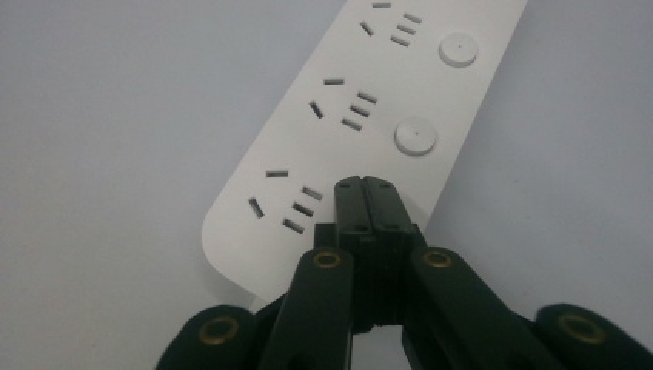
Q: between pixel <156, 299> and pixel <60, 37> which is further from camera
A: Pixel <60, 37>.
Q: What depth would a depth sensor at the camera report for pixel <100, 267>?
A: 5.4 in.
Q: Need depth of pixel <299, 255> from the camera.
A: 4.2 in.
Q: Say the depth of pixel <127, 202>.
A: 5.7 in.
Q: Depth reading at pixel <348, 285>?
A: 2.4 in.
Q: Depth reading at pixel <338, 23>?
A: 5.3 in.
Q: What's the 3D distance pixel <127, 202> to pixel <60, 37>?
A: 4.1 in.
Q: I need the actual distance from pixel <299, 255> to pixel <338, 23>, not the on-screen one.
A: 3.7 in.
